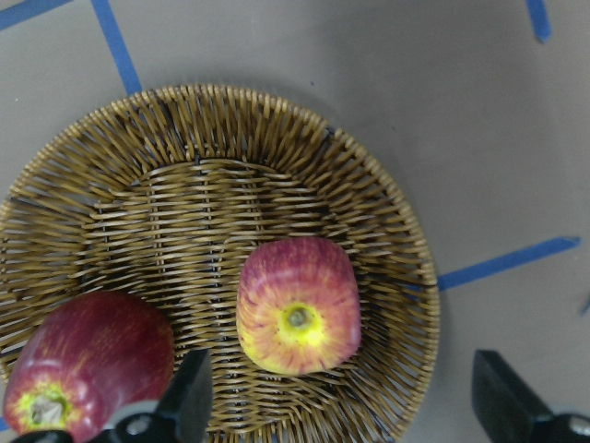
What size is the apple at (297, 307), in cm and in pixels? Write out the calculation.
True size ≈ 7.0 cm
Edges: (292, 238), (302, 373)
Apparent size = √((302 - 292)² + (373 - 238)²) = 135 px
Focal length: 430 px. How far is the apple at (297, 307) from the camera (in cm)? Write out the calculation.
Depth = focal length · true size / apparent size = 430 · 7.0 / 135 = 22.3 cm
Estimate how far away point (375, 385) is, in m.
0.271
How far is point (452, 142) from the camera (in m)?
0.265
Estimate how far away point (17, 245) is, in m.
0.249
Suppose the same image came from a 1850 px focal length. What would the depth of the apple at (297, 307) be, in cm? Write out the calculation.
Depth = focal length · true size / apparent size = 1850 · 7.0 / 135 = 95.9 cm
